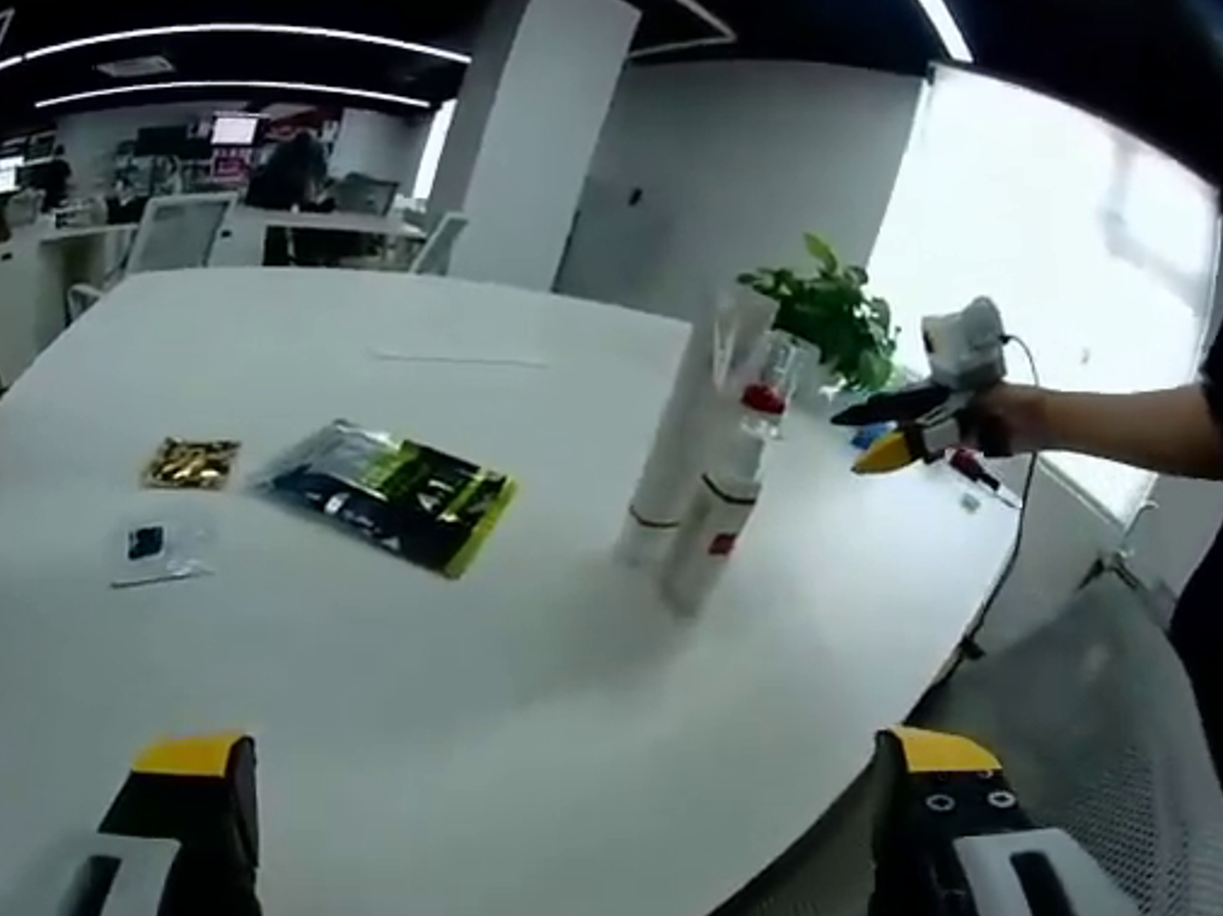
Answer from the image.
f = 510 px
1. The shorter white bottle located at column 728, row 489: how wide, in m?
Approximately 0.032m.
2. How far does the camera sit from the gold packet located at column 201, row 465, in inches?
Approximately 11.1in.
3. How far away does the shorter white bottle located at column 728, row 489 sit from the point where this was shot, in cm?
Approximately 26.3cm.
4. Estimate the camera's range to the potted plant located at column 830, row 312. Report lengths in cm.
Approximately 90.7cm.
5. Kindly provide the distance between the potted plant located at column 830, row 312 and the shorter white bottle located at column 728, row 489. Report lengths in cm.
Approximately 88.2cm.
